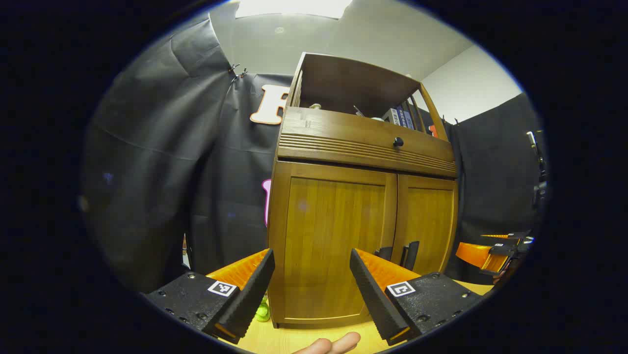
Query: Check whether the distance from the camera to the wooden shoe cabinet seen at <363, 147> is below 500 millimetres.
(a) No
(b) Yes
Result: b
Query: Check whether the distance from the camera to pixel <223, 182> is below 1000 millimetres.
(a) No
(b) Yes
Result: b
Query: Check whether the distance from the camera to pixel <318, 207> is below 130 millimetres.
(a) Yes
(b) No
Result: b
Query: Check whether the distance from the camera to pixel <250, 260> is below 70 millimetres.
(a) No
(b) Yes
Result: a
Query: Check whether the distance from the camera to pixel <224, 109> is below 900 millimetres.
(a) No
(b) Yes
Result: b
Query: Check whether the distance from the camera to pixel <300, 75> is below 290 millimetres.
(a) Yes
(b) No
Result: b
